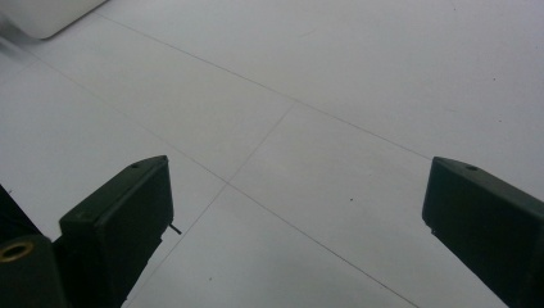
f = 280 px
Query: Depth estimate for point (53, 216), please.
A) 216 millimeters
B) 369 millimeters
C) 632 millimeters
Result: A
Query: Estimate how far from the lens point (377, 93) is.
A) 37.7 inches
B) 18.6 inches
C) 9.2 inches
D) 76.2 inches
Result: C
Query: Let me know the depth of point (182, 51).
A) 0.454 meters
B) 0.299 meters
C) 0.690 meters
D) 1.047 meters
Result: B
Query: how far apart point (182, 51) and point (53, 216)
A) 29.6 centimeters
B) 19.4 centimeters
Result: B
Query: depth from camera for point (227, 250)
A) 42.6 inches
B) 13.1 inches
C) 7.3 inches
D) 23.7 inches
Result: C
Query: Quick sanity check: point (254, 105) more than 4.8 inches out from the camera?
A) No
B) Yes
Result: B
